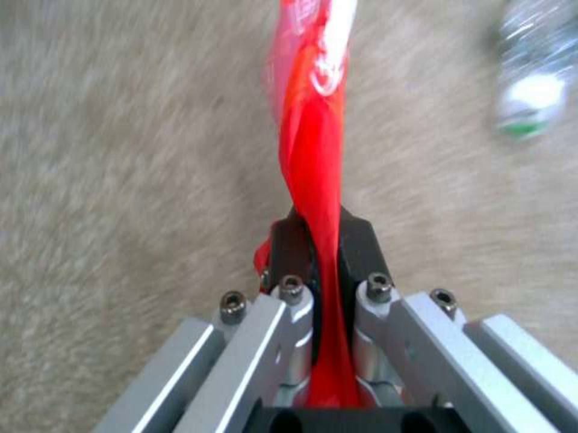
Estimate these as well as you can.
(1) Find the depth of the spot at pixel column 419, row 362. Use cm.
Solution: 7.4
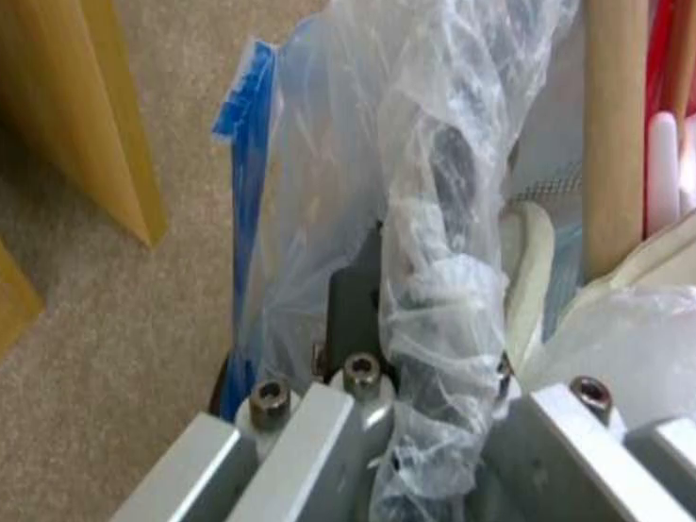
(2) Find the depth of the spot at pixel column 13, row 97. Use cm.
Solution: 44.4
